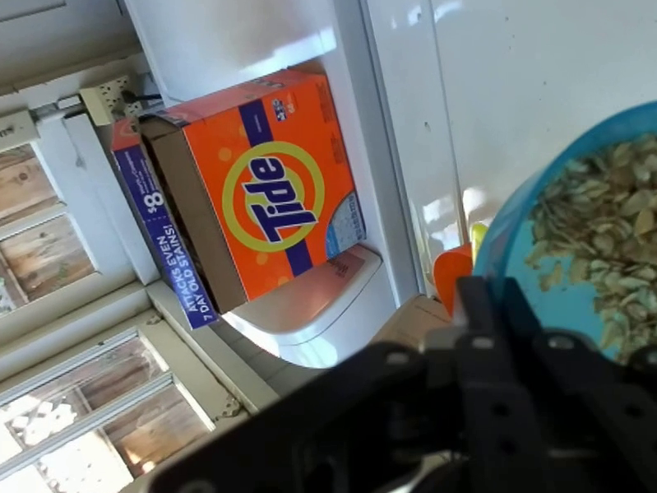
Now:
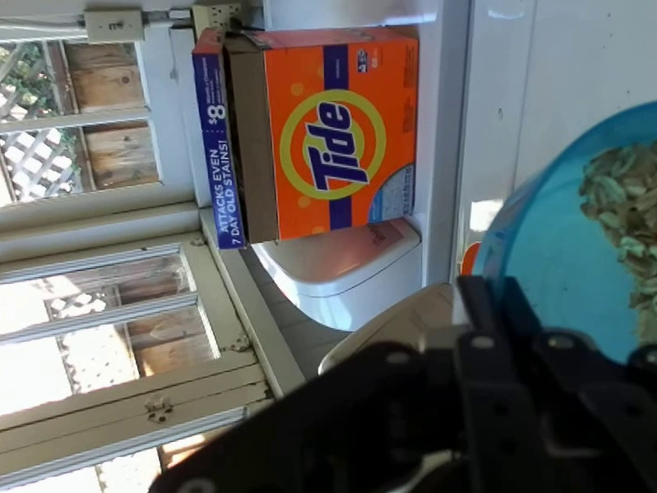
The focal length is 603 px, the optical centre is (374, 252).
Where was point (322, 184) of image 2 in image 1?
[274, 236]
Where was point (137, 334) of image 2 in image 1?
[117, 430]
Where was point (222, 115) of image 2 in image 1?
[160, 201]
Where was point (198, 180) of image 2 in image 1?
[137, 259]
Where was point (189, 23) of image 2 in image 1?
[81, 108]
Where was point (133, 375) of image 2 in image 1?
[125, 477]
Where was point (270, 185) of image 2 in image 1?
[225, 253]
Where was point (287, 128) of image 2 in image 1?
[226, 194]
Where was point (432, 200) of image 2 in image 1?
[382, 218]
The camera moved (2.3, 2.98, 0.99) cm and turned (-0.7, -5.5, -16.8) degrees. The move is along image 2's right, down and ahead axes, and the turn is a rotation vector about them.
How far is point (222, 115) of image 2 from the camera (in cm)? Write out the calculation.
Match in image 1: (160, 201)
Lens distortion: small
Corrected for the turn = (160, 201) rotated by (0.7, 5.5, 16.8) degrees = (246, 145)
Shift in y = 145 − 115 = 30 px
Pixels from centre = 145 − 252 = -107 px
Depth = (focal length × move down − pixels from centre × move ahead) / shift = (603 × 2.98 − (-107) × 0.99) / 30 = (1796.94 − (-105.93)) / 30 = 1902.87 / 30 = 63.4 cm
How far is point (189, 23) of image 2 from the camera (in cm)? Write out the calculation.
Match in image 1: (81, 108)
Lens distortion: small
Corrected for the turn = (81, 108) rotated by (0.7, 5.5, 16.8) degrees = (200, 38)
Shift in y = 38 − 23 = 15 px
Pixels from centre = 38 − 252 = -214 px
Depth = (focal length × move down − pixels from centre × move ahead) / shift = (603 × 2.98 − (-214) × 0.99) / 15 = (1796.94 − (-211.86)) / 15 = 2008.8 / 15 = 133.9 cm
